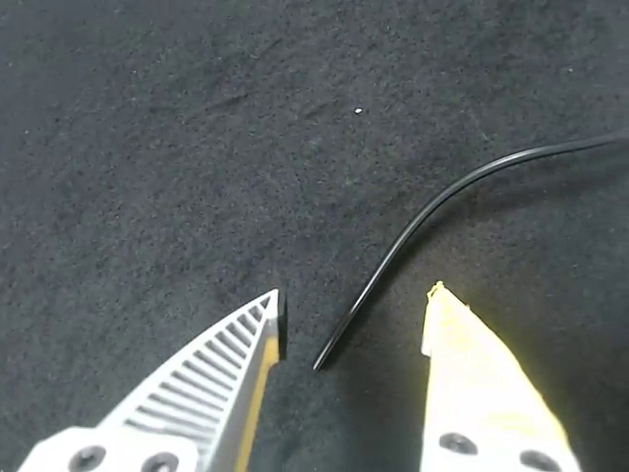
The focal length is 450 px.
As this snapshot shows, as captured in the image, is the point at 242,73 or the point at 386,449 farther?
the point at 242,73

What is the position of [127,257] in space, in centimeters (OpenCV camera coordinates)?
(-6.3, 1.0, 16.0)

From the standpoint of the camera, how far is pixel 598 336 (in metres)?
0.128

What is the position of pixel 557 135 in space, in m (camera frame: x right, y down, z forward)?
(0.080, -0.030, 0.142)

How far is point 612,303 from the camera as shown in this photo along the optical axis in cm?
12.9

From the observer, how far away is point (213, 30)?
6.81 inches

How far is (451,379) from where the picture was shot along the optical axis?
9.1 centimetres

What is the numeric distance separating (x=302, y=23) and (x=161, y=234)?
0.093m

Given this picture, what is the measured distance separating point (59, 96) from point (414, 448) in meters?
0.181

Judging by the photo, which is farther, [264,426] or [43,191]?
[43,191]

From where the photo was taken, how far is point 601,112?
0.460ft

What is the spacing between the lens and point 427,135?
0.149 metres

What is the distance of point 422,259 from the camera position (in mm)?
141

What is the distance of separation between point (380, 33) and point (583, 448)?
0.144 metres

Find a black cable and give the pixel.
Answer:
[442, 197]

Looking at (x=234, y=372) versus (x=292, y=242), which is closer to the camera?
(x=234, y=372)

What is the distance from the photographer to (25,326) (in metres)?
0.162

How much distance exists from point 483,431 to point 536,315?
69 millimetres
